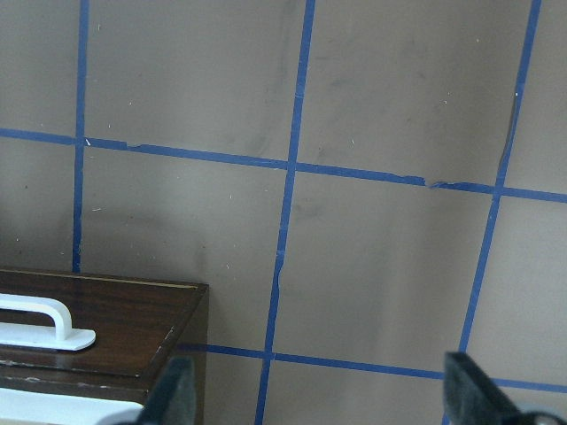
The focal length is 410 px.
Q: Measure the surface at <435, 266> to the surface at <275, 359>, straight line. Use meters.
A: 0.228 m
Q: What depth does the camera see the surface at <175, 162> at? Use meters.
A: 0.472 m
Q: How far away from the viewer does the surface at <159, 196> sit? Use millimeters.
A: 480 mm
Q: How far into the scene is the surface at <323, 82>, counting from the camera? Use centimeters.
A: 45.1 cm
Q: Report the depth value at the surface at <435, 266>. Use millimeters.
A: 488 mm
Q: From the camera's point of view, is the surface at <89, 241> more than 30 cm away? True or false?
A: true
